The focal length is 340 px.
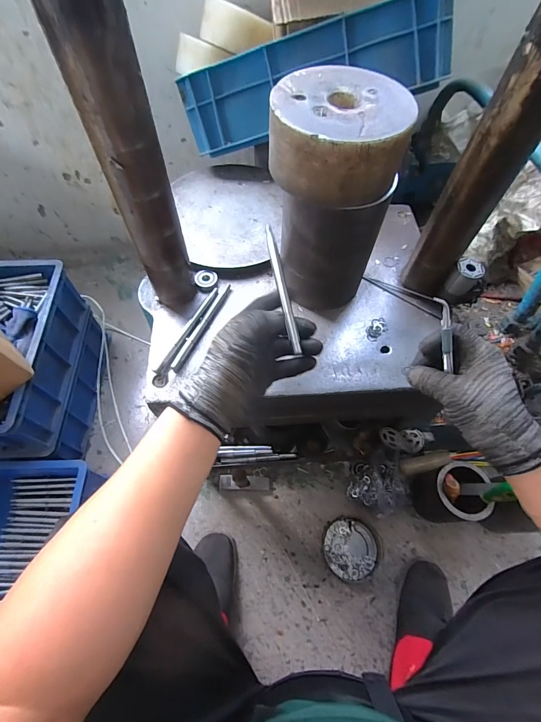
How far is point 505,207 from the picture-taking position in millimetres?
630

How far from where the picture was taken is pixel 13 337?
687 millimetres

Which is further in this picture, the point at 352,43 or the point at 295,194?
the point at 352,43

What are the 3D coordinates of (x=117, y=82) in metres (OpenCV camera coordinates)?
(-0.127, -0.232, 0.285)

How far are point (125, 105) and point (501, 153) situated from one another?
372 mm

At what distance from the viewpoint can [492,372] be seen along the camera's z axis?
33.5cm

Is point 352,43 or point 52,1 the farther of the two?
point 352,43

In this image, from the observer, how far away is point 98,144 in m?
0.324

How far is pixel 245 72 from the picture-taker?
0.554 metres

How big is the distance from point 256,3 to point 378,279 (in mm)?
621

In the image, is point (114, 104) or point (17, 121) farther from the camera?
point (17, 121)

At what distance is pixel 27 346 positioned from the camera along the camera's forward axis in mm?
681

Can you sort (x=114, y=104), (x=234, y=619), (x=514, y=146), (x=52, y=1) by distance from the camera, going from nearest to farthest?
(x=52, y=1), (x=114, y=104), (x=514, y=146), (x=234, y=619)

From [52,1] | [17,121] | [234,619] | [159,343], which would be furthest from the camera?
[17,121]

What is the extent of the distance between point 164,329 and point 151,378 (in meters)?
0.083

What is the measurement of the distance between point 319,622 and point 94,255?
1.226m

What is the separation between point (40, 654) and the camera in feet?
0.741

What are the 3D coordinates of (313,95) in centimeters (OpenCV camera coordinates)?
(4.4, -27.1, 35.0)

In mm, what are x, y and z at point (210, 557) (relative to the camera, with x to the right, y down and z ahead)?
(-124, 411, 716)

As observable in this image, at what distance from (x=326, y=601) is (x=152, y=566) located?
59.2 cm

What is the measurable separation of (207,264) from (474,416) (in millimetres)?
419

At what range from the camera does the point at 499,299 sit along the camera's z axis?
0.673 m

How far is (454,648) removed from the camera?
16.14 inches
